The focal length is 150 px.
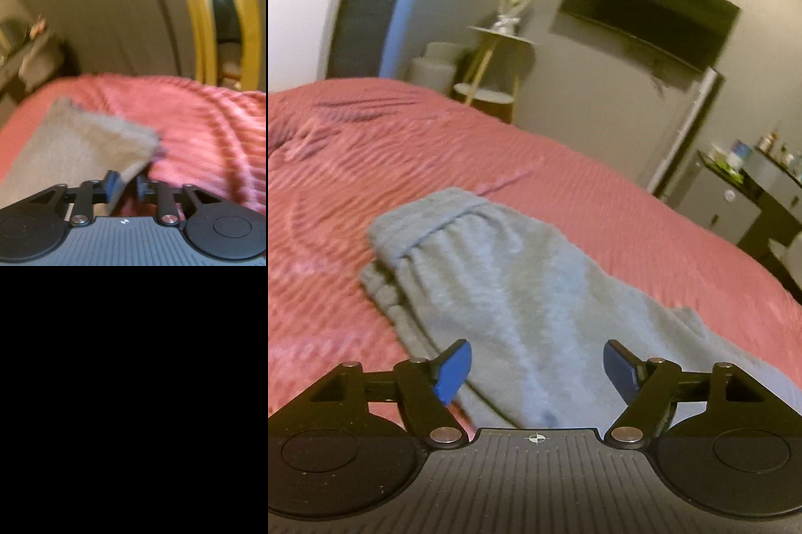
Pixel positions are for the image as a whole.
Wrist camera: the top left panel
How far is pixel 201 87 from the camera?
236mm

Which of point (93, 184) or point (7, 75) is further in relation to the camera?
point (7, 75)

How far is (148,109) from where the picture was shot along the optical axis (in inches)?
9.39

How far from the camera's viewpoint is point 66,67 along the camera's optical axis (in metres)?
1.367

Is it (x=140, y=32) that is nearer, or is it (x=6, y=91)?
(x=140, y=32)

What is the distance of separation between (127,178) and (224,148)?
11.1 cm

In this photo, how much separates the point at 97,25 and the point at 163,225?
1190 millimetres

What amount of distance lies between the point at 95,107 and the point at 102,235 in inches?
10.81

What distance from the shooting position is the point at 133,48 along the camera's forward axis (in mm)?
925

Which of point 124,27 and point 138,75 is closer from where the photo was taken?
point 124,27

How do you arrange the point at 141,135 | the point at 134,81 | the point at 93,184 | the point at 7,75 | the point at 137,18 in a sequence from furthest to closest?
the point at 7,75 → the point at 137,18 → the point at 134,81 → the point at 141,135 → the point at 93,184

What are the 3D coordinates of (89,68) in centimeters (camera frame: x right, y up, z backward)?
(-41.6, 63.3, -139.4)

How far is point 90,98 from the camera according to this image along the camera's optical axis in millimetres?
325

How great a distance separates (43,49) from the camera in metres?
0.993

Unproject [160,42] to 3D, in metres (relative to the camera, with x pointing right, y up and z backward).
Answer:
(0.166, 0.513, -0.771)

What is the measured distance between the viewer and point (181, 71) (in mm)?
849

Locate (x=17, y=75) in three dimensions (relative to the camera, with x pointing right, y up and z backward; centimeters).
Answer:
(-109.6, 57.2, -110.6)

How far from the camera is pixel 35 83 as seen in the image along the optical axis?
115.9 centimetres

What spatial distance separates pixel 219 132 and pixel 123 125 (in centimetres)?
11.7

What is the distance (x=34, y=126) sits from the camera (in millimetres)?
344

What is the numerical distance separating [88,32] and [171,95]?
1.118 m

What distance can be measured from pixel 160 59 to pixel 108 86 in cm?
70.1

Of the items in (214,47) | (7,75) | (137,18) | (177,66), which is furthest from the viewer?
(7,75)
